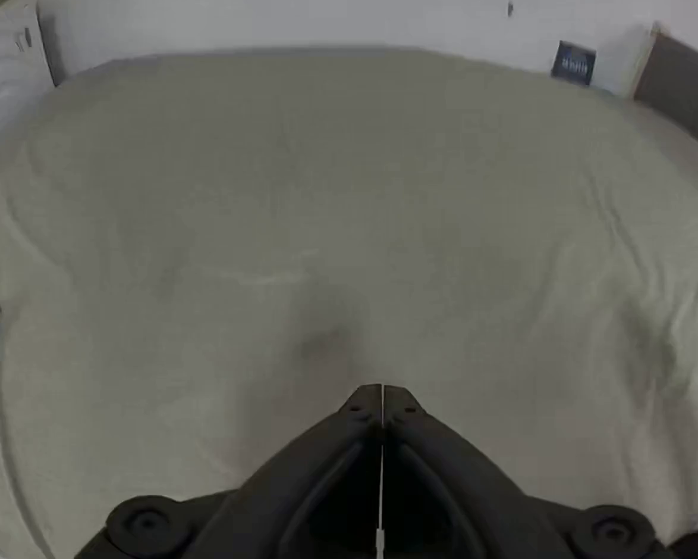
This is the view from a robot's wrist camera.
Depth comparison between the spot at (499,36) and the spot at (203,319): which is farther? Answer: Farther: the spot at (499,36)
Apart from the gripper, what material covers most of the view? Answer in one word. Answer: Fabric
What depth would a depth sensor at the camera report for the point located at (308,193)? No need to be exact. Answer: Close to 14 inches.
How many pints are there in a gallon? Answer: Eight pints
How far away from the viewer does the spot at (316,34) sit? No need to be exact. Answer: It's about 34 inches away.
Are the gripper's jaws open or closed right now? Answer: The gripper is closed, with its two black fingertips meeting in the middle.
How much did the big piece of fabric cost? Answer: Can't tell from the photo
